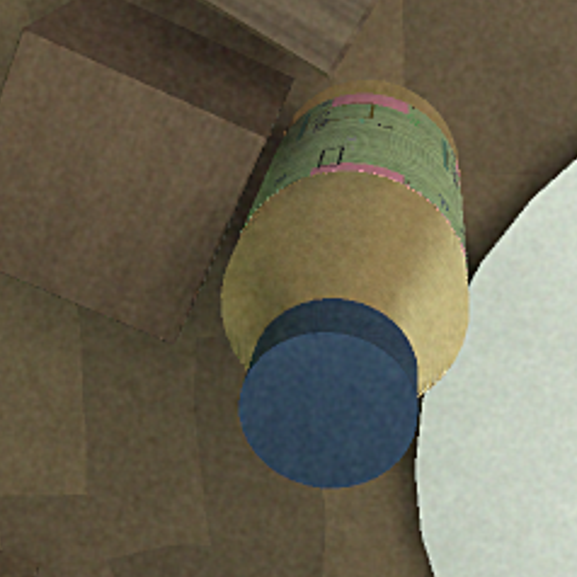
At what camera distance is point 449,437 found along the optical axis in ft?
1.044

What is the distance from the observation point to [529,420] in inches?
12.55

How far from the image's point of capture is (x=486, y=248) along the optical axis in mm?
309

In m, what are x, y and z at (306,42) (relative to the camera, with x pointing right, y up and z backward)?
(0.004, 0.053, -0.237)

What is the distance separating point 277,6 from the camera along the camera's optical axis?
0.234 meters

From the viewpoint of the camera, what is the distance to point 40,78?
0.802 feet

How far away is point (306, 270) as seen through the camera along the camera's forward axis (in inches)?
7.89

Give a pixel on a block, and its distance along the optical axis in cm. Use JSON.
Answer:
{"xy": [117, 161], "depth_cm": 25.0}

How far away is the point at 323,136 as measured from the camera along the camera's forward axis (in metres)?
0.249

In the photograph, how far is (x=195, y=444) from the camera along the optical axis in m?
0.348

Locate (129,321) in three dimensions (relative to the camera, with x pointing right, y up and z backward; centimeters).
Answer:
(-3.7, -0.7, -26.7)

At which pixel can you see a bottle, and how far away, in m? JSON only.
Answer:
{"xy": [347, 284], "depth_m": 0.196}
